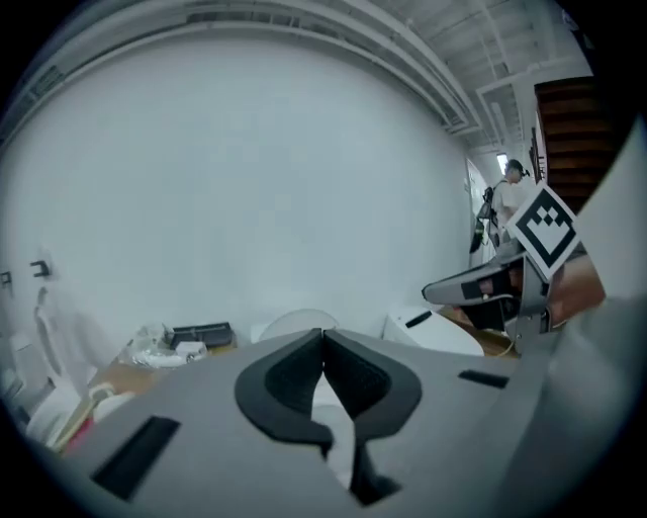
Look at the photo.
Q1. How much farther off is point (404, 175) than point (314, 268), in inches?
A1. approximately 10.5 in

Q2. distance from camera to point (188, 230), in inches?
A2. approximately 20.7 in

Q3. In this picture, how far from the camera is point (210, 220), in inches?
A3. approximately 22.2 in

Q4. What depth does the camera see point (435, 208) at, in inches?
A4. approximately 50.5 in

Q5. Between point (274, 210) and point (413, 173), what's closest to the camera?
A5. point (274, 210)

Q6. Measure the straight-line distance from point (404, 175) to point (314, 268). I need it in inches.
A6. approximately 40.9 in

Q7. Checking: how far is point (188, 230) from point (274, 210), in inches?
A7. approximately 15.6 in

